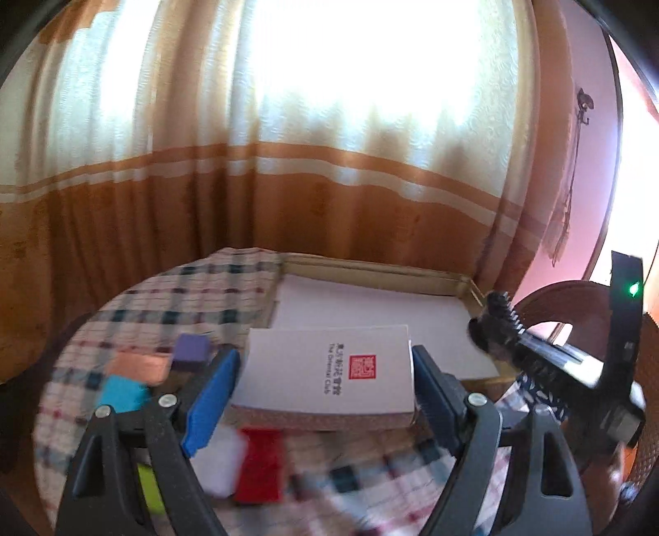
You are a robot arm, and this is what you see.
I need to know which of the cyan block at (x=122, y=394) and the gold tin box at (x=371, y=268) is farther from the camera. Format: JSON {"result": "gold tin box"}
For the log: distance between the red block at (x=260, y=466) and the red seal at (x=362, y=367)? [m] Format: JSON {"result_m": 0.132}
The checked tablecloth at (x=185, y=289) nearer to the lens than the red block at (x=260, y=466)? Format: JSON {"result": false}
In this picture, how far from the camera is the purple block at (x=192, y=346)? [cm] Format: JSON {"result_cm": 23.6}
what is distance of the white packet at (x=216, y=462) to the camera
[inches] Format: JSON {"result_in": 5.1}
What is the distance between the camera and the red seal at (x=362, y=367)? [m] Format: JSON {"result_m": 0.093}
